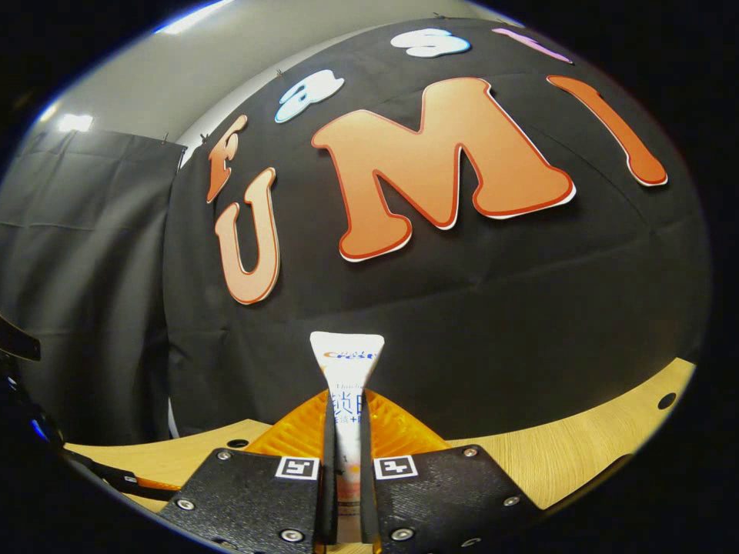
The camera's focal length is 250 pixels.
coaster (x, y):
Not in view.
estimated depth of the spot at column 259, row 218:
478mm.
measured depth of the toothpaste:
132mm.
